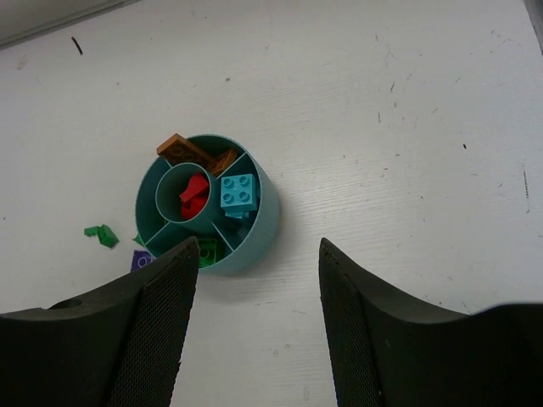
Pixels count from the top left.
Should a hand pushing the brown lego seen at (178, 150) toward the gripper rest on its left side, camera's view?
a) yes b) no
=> a
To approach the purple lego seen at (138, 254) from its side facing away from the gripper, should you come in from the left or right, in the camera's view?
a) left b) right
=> a
